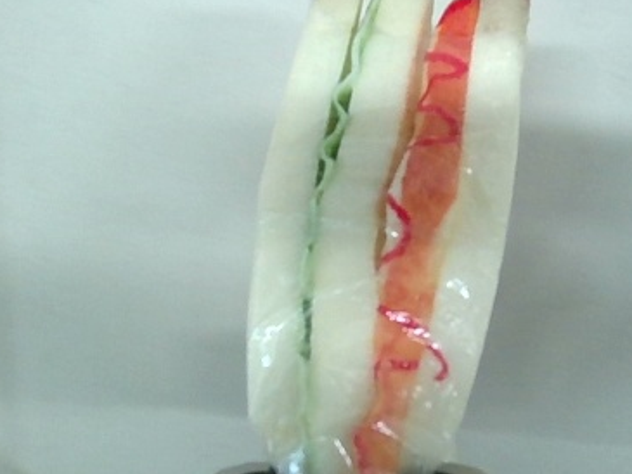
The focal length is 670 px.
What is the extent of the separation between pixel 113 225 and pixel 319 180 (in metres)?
0.151

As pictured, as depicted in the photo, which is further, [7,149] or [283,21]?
[7,149]

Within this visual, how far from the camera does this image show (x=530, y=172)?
217mm

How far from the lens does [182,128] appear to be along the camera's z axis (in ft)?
0.766

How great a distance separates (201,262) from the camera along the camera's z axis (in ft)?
0.814

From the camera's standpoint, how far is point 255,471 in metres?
0.129

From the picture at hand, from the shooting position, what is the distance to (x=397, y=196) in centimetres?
11.4

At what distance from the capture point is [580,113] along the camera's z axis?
0.684 ft

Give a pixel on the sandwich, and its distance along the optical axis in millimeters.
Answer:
(381, 265), 112 millimeters

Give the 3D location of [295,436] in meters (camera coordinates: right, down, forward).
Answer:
(-0.003, 0.032, 0.111)

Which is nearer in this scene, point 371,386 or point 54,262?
point 371,386

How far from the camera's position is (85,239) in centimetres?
25.2

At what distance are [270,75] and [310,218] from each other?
120 mm

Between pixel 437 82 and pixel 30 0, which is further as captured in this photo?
pixel 30 0

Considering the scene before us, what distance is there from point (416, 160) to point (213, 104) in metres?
0.129

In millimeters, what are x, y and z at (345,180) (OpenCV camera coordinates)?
(5, -10, 114)

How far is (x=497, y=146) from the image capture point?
0.369 feet

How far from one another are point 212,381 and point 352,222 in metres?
0.167
